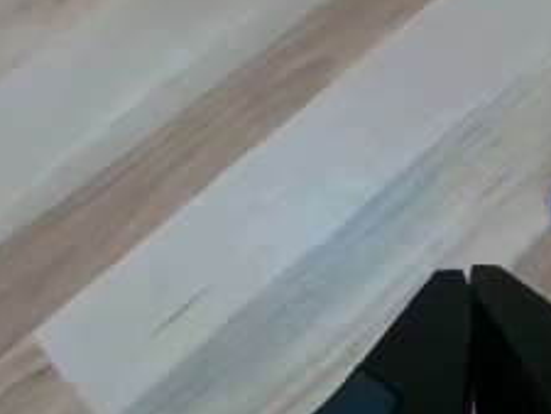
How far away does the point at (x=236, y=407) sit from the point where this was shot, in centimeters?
28.7 centimeters
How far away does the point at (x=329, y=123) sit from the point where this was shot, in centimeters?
30.2 centimeters
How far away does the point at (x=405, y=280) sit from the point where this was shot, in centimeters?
28.5 centimeters
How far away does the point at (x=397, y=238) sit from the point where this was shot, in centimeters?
28.9 centimeters
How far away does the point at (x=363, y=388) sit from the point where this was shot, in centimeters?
7.1 centimeters
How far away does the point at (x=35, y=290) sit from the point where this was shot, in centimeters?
30.8 centimeters
